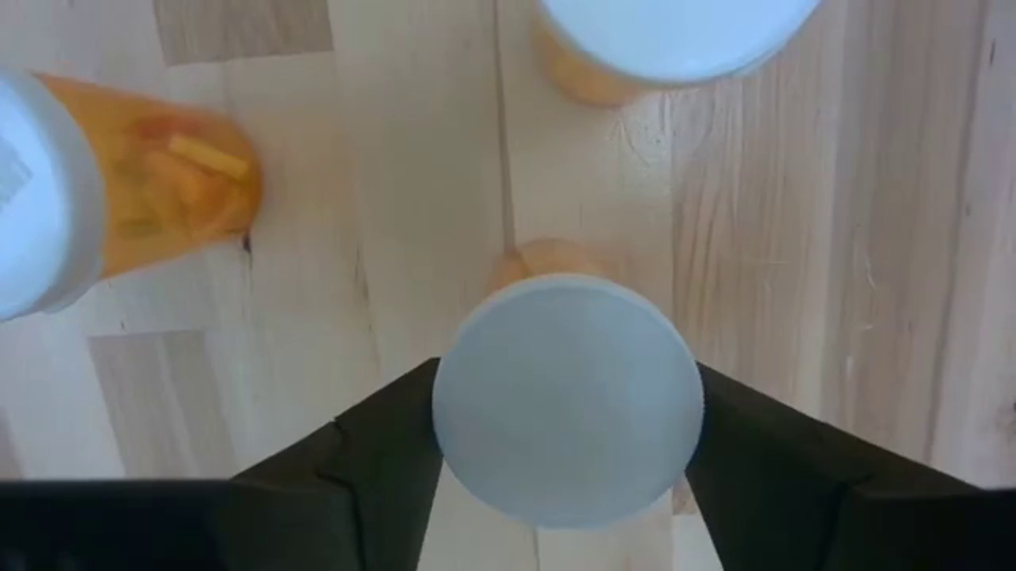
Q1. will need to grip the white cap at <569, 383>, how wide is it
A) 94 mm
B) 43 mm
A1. B)

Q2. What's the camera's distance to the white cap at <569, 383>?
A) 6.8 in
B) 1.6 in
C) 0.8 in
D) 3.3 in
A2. D)

